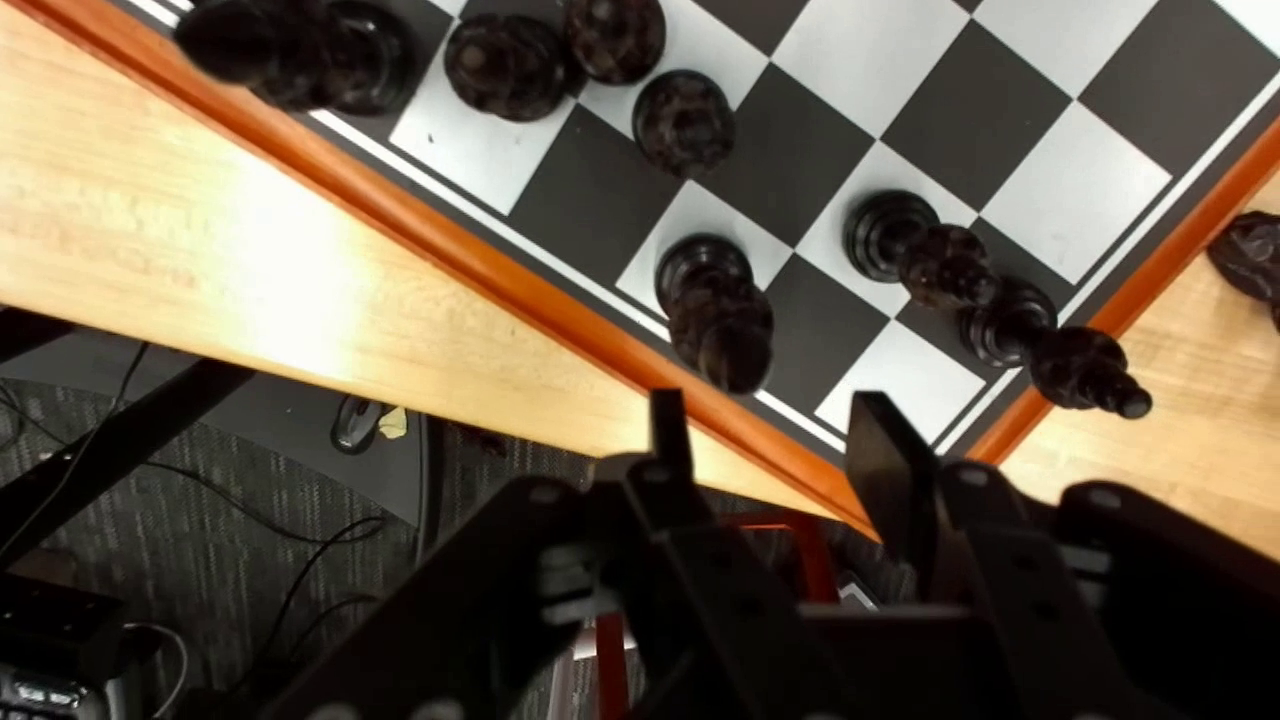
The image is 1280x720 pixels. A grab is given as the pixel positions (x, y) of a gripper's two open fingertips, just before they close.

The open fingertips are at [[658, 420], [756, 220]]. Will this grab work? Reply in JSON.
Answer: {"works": true}

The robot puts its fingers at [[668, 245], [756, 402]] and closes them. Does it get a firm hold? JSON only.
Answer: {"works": true}

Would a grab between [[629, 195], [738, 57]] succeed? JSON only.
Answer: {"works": true}

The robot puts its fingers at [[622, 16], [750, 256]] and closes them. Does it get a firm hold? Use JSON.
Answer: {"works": false, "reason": "blocked"}

